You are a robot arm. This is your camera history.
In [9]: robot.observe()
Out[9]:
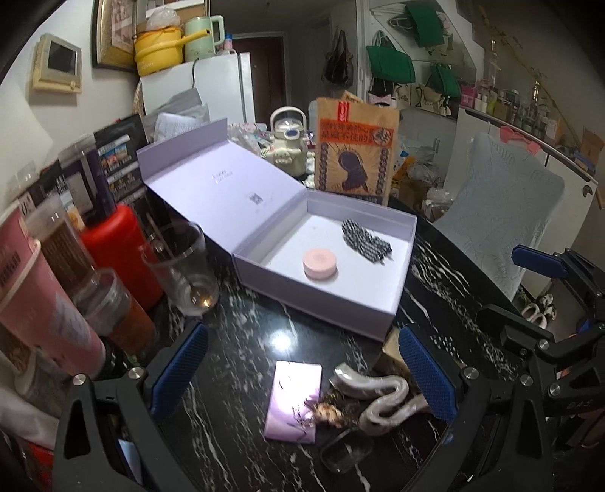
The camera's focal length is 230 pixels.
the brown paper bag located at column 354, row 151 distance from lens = 392mm
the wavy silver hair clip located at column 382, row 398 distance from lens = 183mm
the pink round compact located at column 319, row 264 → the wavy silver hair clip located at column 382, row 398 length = 204mm
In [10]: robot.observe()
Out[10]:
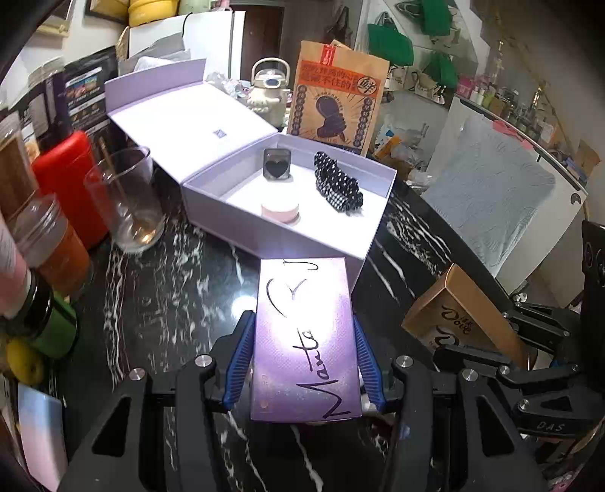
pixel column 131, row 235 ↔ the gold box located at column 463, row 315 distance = 311mm
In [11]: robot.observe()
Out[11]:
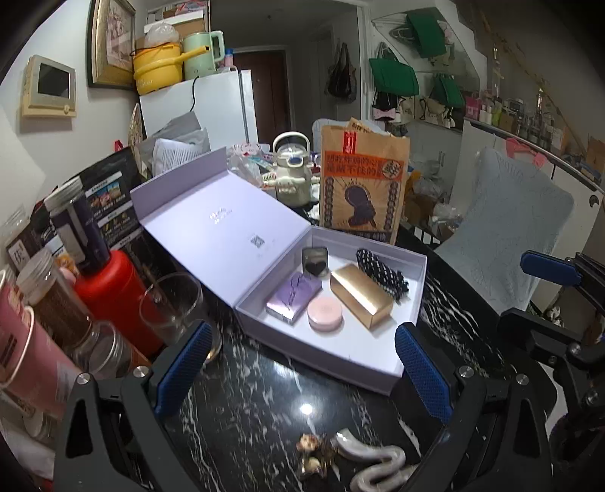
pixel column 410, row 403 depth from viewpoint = 223mm
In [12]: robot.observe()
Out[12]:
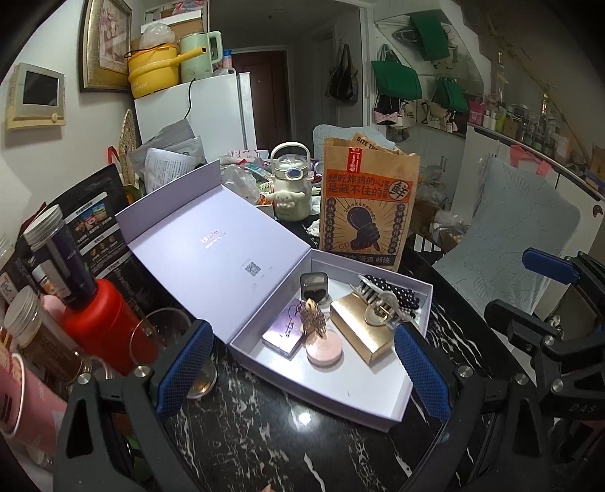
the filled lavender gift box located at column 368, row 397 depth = 250mm
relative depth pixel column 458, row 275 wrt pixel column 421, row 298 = 395mm
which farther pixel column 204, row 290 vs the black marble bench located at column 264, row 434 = pixel column 204, row 290
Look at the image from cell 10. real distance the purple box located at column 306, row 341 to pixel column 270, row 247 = 145mm
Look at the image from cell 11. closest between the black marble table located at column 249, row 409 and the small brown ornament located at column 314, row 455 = the small brown ornament
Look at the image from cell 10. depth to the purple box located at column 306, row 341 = 105mm
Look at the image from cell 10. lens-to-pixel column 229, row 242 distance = 265mm
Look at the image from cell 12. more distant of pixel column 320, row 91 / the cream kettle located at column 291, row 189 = pixel column 320, row 91
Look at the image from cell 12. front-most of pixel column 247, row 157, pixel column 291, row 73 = pixel column 247, row 157
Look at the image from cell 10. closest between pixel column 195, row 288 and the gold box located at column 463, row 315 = the gold box located at column 463, row 315
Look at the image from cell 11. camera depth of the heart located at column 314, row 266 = 389mm
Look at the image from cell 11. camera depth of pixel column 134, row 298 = 243mm
